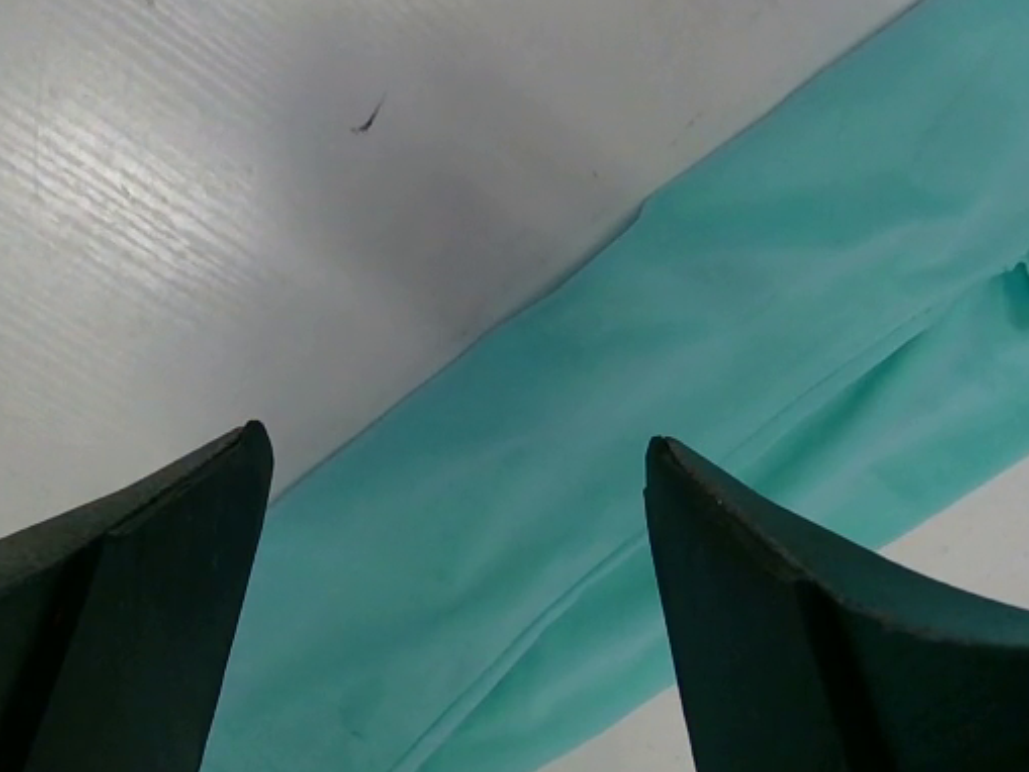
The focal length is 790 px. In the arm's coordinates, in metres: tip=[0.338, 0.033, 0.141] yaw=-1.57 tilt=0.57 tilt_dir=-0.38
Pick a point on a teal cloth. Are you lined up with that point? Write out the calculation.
Teal cloth: at (878, 300)
Going straight down, the gripper lands at: (384, 277)
Gap right in the picture ≈ 0.183 m
Gap up in the picture ≈ -0.013 m
Picture right, in the arm's axes = (cos(yaw), sin(yaw)) = (cos(-1.57), sin(-1.57)) = (0.001, -1.000)
Picture up, in the arm's axes = (-sin(yaw), cos(yaw)) = (1.000, 0.001)
Move = gap right * picture right + gap up * picture up = 0.183 * (0.001, -1.000) + (-0.013) * (1.000, 0.001) = (-0.013, -0.183) m
New position = tip + move = (0.338, 0.033) + (-0.013, -0.183) = (0.325, -0.150) m
Length of the move = sqrt((-0.013)^2 + (-0.183)^2) = 0.183 m
Lined up (within 0.02 m)? 0.183 >= 0.02, so no
